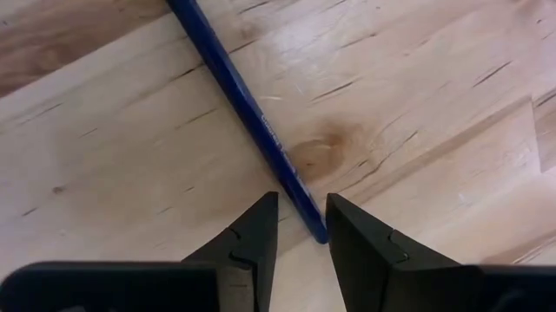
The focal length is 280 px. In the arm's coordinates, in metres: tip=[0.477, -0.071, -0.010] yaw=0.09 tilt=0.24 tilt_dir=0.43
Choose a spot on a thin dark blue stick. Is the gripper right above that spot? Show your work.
Thin dark blue stick: pixel (217, 64)
Where the gripper would land: (305, 207)
Gap right in the image ≈ -0.030 m
Gap up in the image ≈ 0.053 m
Image right, in the arm's axes = (cos(yaw), sin(yaw)) = (cos(0.09), sin(0.09)) = (0.996, 0.090)
Image up, in the arm's axes = (-sin(yaw), cos(yaw)) = (-0.090, 0.996)
Move = gap right * image right + gap up * image up = -0.030 * (0.996, 0.090) + 0.053 * (-0.090, 0.996) = (-0.035, 0.050) m
Target = tip + move = (0.477, -0.071) + (-0.035, 0.050) = (0.442, -0.021) m
Distance to move = sqrt((-0.035)^2 + 0.050^2) = 0.061 m
Lined up (within 0.02 m)? 0.061 >= 0.02, so no
